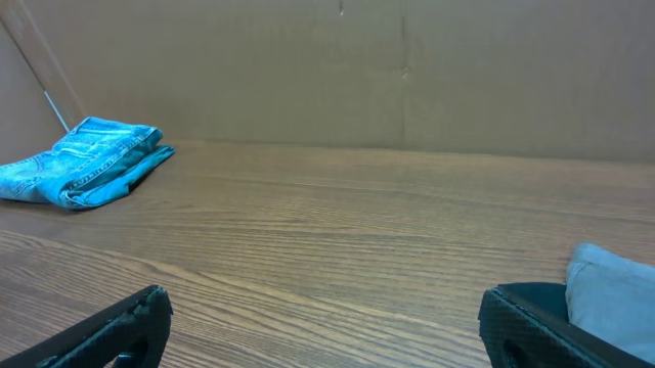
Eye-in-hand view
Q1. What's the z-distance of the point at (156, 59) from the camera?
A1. I'd estimate 27.7 inches.

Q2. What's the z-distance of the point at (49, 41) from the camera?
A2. I'd estimate 30.4 inches.

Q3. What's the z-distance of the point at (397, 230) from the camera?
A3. I'd estimate 16.2 inches.

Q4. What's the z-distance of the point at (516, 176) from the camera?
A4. I'd estimate 19.8 inches.

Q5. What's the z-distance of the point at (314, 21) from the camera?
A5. I'd estimate 22.3 inches.

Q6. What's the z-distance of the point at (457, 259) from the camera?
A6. I'd estimate 14.1 inches.

